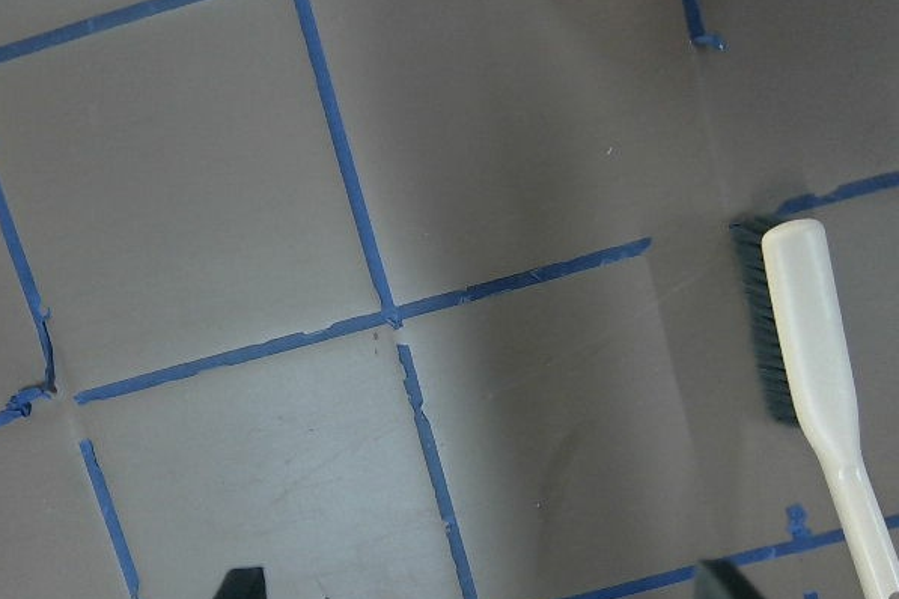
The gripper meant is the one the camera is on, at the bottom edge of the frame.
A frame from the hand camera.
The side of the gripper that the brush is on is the right.
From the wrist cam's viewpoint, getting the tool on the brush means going up.
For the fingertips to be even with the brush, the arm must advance 272 mm.
